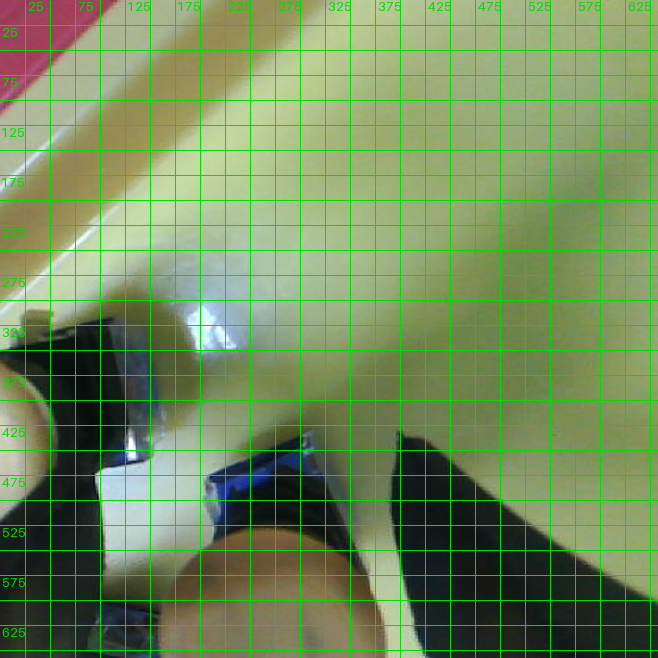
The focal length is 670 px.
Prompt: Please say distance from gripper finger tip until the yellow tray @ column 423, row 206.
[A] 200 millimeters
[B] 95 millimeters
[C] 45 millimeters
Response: B

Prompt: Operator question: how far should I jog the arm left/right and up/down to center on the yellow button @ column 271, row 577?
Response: Right 2 millimeters, then down 6 millimeters

